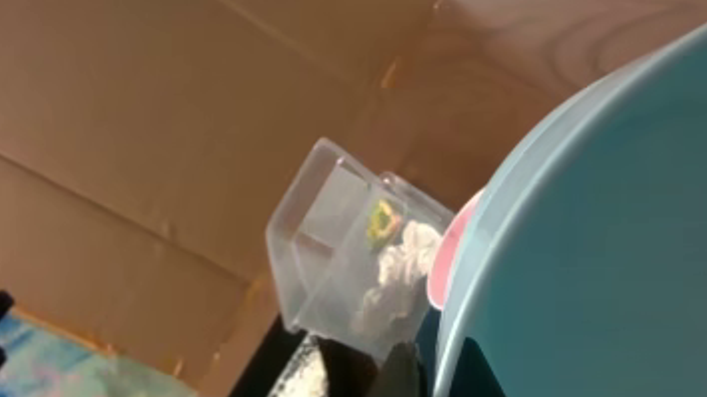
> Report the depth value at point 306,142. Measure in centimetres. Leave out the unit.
110.5
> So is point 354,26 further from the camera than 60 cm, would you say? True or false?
True
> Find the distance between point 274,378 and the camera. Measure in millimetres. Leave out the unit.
782
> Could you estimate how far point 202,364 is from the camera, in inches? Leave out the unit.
45.8
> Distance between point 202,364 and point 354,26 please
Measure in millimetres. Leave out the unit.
632
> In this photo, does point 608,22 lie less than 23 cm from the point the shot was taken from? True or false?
False
